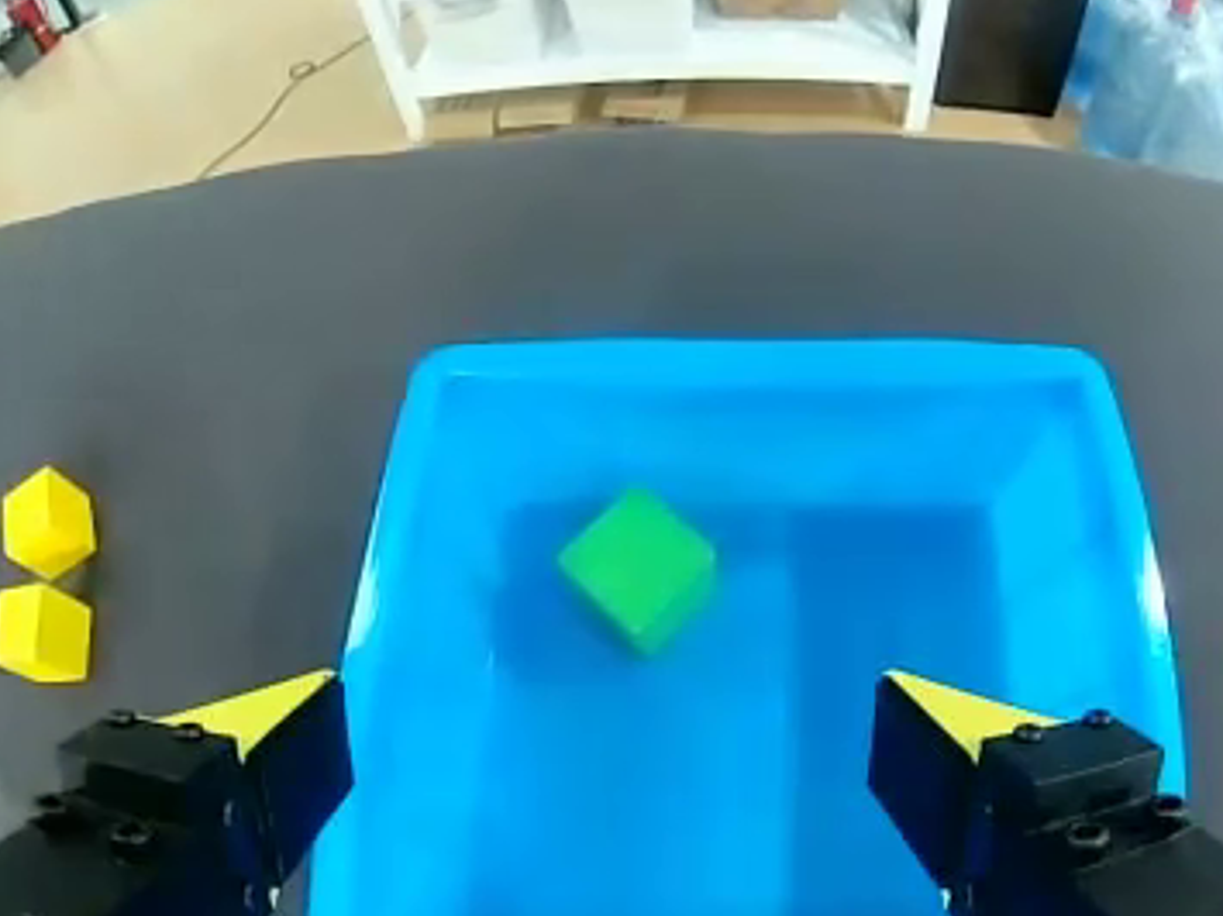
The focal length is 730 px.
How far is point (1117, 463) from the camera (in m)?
0.141
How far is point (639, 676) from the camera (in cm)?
19.2
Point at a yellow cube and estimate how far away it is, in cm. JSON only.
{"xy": [49, 538], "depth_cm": 21.2}
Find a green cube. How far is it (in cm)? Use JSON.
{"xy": [639, 559], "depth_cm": 18.1}
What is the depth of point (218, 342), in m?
0.282
